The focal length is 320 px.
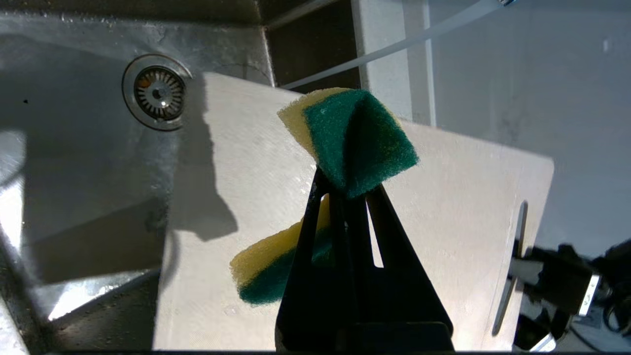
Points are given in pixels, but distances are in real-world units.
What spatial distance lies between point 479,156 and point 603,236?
447 mm

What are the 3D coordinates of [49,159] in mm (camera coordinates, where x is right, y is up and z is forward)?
(-335, 29, 402)

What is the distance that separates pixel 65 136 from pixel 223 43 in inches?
11.80

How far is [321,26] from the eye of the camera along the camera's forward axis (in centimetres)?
56.2

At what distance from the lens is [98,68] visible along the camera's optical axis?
439 millimetres

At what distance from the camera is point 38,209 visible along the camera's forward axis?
0.40 m

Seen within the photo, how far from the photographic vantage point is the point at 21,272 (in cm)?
38.1

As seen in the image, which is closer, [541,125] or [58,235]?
[58,235]

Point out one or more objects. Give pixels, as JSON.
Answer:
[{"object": "cutting board", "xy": [443, 197]}, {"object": "sponge", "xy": [357, 138]}]

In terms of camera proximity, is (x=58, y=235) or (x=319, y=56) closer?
(x=58, y=235)

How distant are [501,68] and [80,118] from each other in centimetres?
67.1

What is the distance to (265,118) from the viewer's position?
0.20 meters

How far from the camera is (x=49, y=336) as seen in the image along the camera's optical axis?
392 millimetres

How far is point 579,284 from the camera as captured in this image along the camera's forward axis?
1.146 ft

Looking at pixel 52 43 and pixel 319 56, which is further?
pixel 319 56

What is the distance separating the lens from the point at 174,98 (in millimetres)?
525

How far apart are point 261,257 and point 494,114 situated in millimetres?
615

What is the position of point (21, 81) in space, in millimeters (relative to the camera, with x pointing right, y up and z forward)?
(-347, 119, 379)
